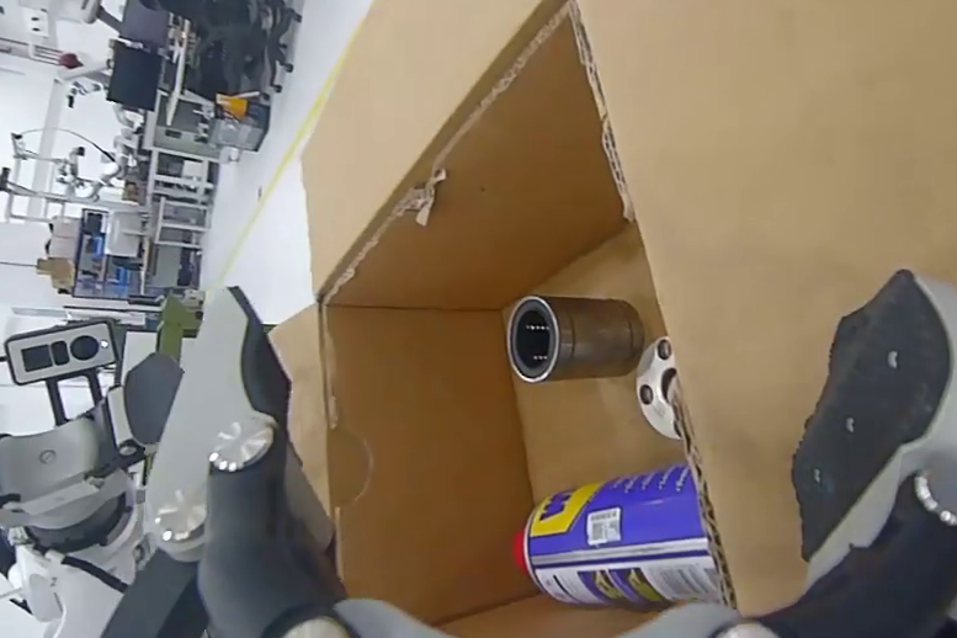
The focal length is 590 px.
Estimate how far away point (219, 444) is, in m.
0.08
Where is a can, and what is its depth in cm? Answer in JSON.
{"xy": [631, 540], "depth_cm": 30.2}
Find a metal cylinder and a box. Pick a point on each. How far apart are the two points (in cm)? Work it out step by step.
Metal cylinder: at (613, 345), depth ≈ 36.9 cm
Box: at (893, 42), depth ≈ 14.9 cm
Offset in the image plane ≈ 12.2 cm
Depth offset = 36.9 - 14.9 = 22.0 cm
Distance = sqrt(offset in the image plane^2 + depth offset^2) = sqrt(12.2^2 + 22.0^2) = 25.2 cm
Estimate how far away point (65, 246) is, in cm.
504.1
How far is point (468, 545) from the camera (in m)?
0.44
